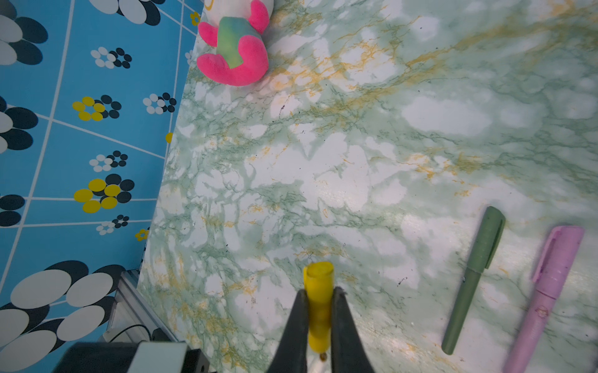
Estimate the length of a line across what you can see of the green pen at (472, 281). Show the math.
Physical span ~ 13.8 cm
Opposite edges: (446, 354), (498, 209)
Span in pixels = sqrt((498 - 446)**2 + (354 - 209)**2) = 154 px
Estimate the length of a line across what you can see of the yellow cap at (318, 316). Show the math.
Physical span ~ 4.0 cm
Opposite edges: (318, 262), (318, 353)
Span in pixels = 353 - 262 = 91 px
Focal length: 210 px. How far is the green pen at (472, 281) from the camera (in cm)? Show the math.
Depth = focal length * physical span / span in pixels = 210 * 13.8 / 154 = 18.8 cm
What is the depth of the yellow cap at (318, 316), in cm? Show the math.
Depth = focal length * physical span / span in pixels = 210 * 4.0 / 91 = 9.2 cm
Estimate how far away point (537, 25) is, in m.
0.199
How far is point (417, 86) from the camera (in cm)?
24.5
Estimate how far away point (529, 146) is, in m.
0.193
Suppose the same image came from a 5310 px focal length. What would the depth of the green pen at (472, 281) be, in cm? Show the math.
Depth = focal length * physical span / span in pixels = 5310 * 13.8 / 154 = 475.8 cm
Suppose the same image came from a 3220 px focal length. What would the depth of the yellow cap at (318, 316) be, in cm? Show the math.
Depth = focal length * physical span / span in pixels = 3220 * 4.0 / 91 = 141.5 cm
